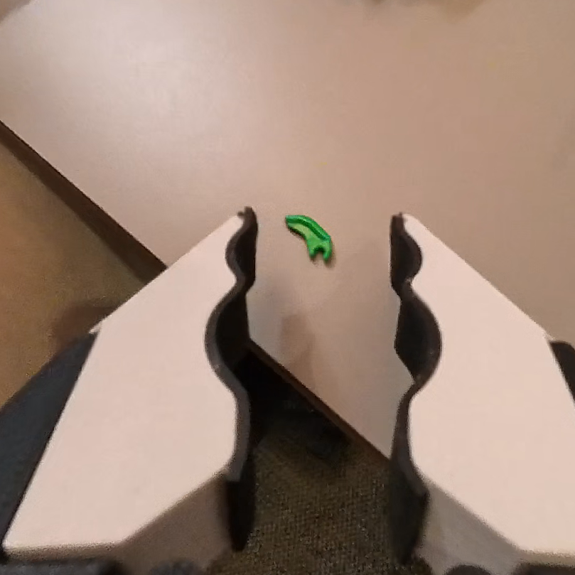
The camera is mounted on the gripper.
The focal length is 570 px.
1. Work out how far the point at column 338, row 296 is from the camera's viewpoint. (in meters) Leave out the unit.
0.168
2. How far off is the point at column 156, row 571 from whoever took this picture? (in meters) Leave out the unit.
0.062
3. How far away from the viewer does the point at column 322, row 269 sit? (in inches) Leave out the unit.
6.7
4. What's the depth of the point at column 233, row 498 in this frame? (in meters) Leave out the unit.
0.073
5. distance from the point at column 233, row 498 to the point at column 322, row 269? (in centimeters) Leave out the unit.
10.5
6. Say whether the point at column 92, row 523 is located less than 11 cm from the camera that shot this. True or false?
True
